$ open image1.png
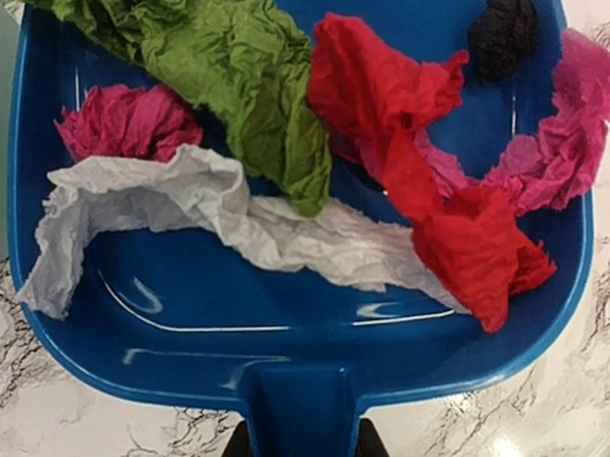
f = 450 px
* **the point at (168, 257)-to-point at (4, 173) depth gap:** 127 millimeters
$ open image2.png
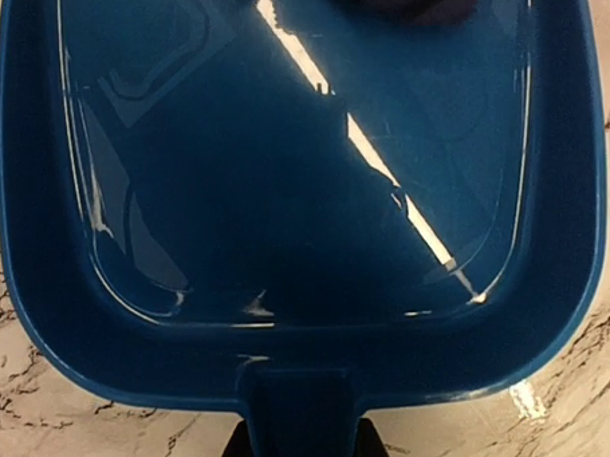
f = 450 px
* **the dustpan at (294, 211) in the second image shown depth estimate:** 93 millimeters
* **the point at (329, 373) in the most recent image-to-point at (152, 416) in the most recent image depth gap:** 29 millimeters
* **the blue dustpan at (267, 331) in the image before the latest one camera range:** 95 millimeters
